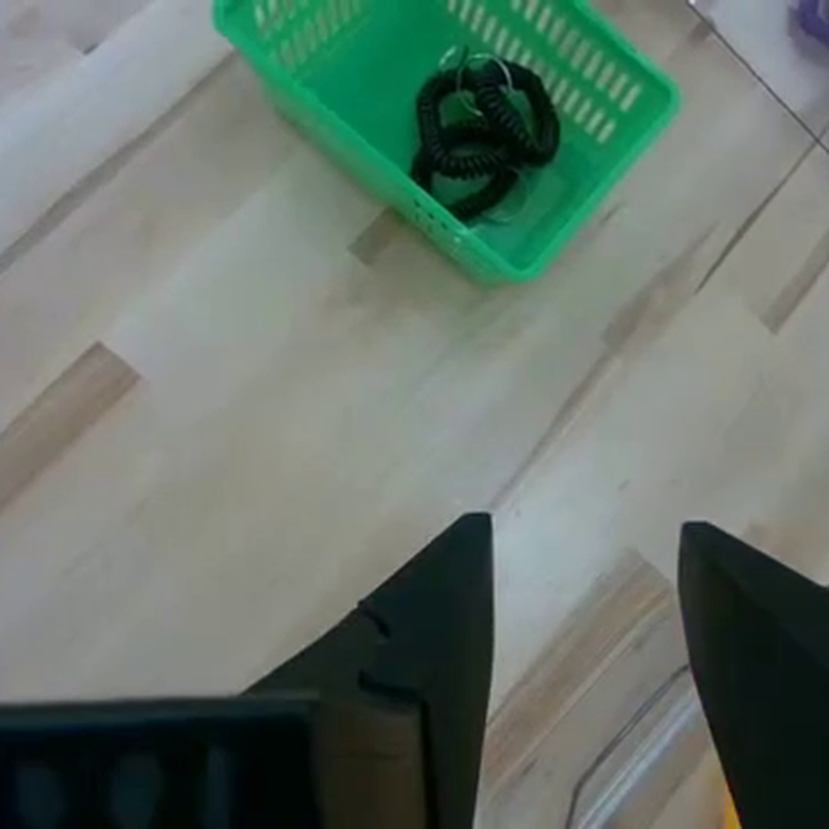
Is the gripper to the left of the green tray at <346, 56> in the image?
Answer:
No
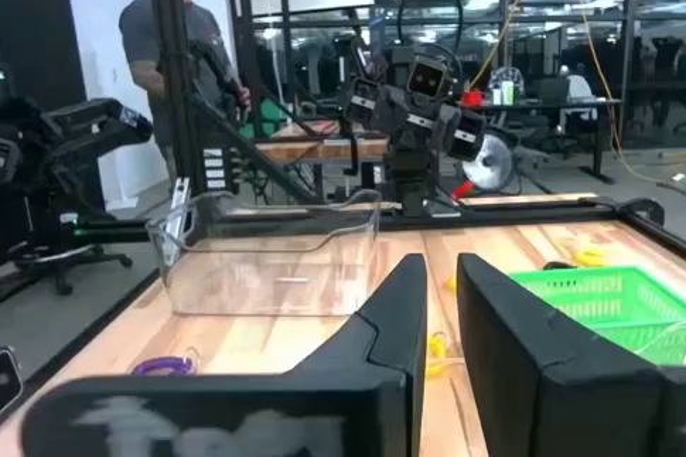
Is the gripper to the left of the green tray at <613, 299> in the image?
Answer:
Yes
